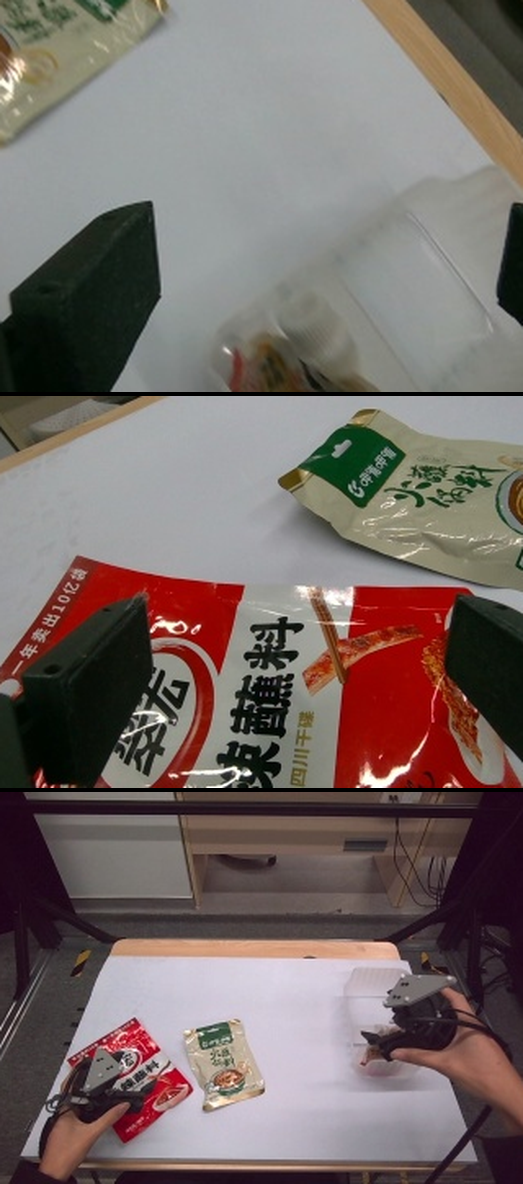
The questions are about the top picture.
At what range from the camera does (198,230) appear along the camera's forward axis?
0.309 meters

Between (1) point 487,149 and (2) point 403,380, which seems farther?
(1) point 487,149

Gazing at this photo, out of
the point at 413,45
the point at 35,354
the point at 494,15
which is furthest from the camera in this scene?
the point at 494,15

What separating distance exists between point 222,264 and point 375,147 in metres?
0.175

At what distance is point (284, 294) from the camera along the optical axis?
0.306 m

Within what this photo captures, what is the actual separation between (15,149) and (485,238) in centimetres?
34.0

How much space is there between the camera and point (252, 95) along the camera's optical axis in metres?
0.369

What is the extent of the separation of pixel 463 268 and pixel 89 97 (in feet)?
1.050

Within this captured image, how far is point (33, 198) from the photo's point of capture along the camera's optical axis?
0.289 meters

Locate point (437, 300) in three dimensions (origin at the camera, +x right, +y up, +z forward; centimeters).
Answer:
(13.9, -8.3, 33.6)

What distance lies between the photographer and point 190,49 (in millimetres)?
371

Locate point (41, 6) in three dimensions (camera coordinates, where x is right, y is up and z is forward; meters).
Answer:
(-0.165, 0.142, 0.338)

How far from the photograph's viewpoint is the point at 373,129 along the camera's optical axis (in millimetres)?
390

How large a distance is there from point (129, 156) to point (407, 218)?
0.737ft

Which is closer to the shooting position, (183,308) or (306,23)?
(183,308)

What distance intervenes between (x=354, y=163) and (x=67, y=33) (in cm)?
24.6

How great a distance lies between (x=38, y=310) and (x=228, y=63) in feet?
1.112

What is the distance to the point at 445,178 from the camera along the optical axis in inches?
15.42

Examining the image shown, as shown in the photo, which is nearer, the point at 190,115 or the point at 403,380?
the point at 403,380

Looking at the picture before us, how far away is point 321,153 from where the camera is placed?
0.364m

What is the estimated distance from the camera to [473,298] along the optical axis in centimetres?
34.5

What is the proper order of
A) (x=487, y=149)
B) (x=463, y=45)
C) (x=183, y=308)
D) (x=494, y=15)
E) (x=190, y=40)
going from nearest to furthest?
(x=183, y=308), (x=190, y=40), (x=487, y=149), (x=463, y=45), (x=494, y=15)

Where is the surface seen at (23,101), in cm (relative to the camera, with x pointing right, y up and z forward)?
(-16.0, 6.4, 30.4)
